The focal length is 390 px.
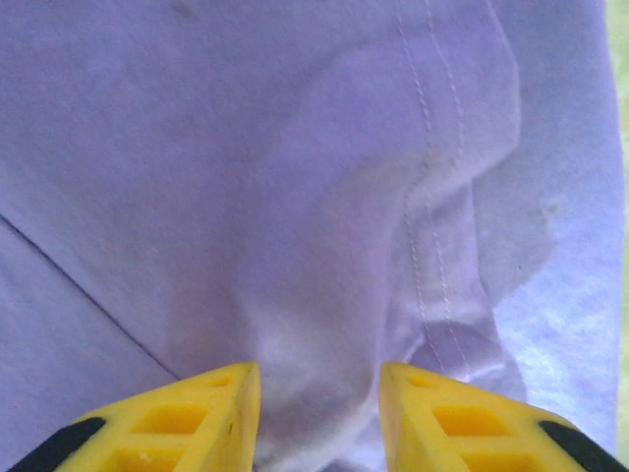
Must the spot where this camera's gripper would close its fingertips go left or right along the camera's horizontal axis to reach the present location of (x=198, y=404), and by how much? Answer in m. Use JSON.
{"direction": "left", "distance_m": 0.023}

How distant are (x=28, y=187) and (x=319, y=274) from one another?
0.217 ft

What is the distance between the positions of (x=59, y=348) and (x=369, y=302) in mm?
76

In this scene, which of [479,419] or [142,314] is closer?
[479,419]

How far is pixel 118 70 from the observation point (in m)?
0.08

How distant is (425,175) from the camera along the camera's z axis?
0.311 ft

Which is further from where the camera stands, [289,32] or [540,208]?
[540,208]

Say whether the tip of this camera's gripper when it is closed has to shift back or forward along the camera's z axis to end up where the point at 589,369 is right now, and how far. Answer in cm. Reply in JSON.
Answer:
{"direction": "forward", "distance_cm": 2.8}

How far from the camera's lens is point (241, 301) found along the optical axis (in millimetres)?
94

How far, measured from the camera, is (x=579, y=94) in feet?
0.33

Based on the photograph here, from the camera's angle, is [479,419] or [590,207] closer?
[479,419]

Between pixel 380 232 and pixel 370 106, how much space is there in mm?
30

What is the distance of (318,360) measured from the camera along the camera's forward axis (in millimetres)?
99

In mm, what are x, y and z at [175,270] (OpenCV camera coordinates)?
(-33, 8, 92)

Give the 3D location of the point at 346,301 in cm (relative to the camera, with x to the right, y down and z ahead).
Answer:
(0.8, 1.6, 9.6)

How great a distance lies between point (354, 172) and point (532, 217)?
54mm

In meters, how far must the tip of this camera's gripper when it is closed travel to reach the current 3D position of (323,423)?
0.02

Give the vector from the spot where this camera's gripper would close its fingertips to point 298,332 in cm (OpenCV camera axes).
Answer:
(-0.5, -0.6, 0.1)

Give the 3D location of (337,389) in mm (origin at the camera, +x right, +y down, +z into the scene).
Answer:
(6, 41, 101)

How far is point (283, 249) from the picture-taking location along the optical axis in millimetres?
91

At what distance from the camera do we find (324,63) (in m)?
0.09

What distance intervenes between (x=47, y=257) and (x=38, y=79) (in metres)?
0.04

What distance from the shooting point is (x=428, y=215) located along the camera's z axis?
0.10m

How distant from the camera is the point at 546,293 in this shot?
0.11 metres

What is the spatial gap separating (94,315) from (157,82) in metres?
0.06
